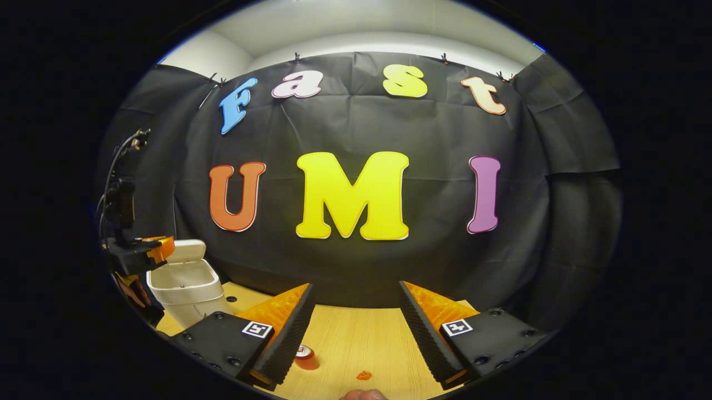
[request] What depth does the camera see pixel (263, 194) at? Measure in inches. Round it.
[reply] 22 inches
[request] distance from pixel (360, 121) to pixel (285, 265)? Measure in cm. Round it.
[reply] 63 centimetres
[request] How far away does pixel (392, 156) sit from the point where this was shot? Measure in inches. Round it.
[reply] 21 inches
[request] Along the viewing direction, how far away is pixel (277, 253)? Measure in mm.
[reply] 570 millimetres
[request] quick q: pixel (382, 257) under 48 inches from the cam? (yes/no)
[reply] Yes
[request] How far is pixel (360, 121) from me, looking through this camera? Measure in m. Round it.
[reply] 0.56 metres
